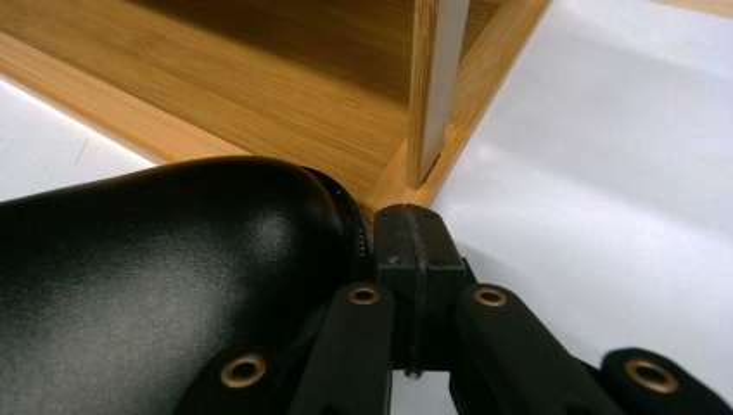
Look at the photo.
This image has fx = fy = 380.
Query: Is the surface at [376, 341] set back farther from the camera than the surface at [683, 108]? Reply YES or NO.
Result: NO
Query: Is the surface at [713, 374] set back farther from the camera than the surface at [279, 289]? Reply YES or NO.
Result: YES
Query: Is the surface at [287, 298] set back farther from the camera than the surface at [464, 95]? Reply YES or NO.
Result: NO
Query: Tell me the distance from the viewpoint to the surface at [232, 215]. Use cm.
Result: ~8.4 centimeters
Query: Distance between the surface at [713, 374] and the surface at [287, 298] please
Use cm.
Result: ~12.6 centimeters
